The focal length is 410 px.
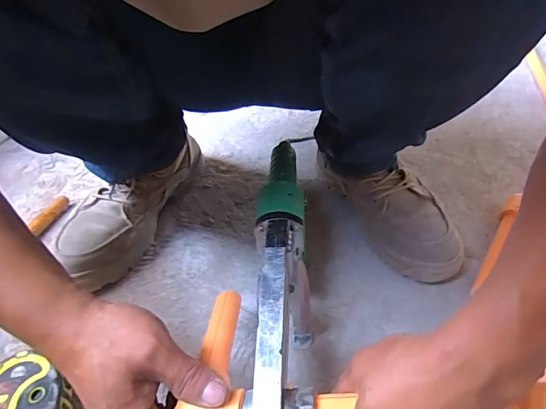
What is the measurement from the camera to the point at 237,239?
0.576 metres

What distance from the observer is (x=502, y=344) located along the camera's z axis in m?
0.227

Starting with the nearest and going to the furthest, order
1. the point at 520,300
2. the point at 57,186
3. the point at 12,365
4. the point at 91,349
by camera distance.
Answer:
the point at 520,300 → the point at 91,349 → the point at 12,365 → the point at 57,186

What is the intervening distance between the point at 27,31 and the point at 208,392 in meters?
0.249

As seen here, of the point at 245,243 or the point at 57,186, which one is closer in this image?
the point at 245,243

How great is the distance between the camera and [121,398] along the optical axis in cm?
28.5

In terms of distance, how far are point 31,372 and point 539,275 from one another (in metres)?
0.437

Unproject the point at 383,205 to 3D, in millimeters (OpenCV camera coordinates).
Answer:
(141, 1, 506)

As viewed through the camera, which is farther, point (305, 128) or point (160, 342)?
point (305, 128)

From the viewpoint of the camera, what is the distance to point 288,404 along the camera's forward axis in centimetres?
29.4

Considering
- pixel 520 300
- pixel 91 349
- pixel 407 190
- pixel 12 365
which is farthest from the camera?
pixel 407 190

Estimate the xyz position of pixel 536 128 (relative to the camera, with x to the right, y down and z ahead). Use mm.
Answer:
(506, -146, 734)

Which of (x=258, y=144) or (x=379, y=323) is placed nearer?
(x=379, y=323)

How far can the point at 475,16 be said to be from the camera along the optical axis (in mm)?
180

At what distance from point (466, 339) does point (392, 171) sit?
1.028 ft

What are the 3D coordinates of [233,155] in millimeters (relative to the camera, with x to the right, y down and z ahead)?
(-65, -86, 713)

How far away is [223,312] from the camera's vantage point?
40.4 centimetres

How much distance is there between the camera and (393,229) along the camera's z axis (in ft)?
1.618

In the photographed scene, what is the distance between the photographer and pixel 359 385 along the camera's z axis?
0.933 ft

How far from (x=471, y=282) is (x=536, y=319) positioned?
0.883ft

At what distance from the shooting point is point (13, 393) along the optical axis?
40.4cm

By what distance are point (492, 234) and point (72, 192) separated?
631 millimetres

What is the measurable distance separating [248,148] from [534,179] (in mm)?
516
